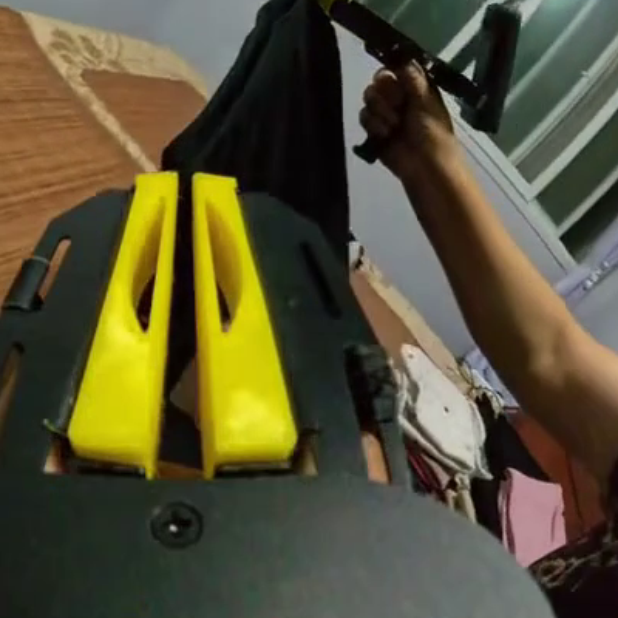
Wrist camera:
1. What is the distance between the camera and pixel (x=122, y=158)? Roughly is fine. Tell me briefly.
In this image, the depth of pixel (x=122, y=158) is roughly 1016 millimeters.
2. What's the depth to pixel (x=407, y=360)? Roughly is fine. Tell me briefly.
The range from the camera to pixel (x=407, y=360) is 1409 millimeters.
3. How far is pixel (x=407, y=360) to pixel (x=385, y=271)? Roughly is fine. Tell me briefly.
The 3D distance between pixel (x=407, y=360) and pixel (x=385, y=271) comes to 1590 millimeters.
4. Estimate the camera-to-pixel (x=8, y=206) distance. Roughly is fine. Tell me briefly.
Pixel (x=8, y=206) sits 649 millimeters from the camera.
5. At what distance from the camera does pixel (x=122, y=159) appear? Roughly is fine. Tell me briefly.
Pixel (x=122, y=159) sits 1017 millimeters from the camera.
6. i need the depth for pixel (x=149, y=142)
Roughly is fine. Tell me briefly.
Pixel (x=149, y=142) sits 1167 millimeters from the camera.
